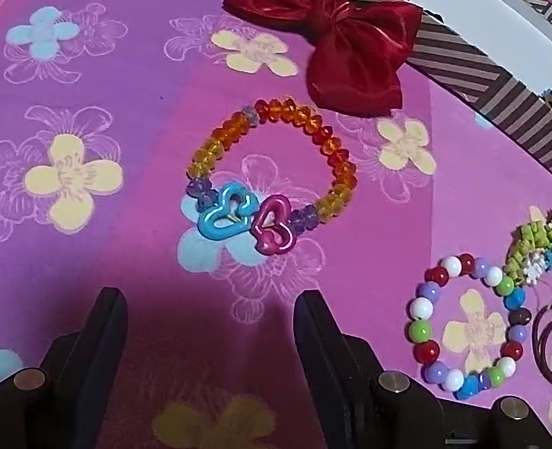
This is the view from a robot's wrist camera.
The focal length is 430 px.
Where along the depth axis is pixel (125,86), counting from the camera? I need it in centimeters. About 17.4 cm.
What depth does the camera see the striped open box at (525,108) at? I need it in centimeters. About 22.2 cm.
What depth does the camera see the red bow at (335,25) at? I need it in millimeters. About 207 mm.
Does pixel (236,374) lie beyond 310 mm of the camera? No.
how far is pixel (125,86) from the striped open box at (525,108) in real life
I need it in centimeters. About 22.7 cm.
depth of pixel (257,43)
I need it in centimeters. About 21.0 cm.
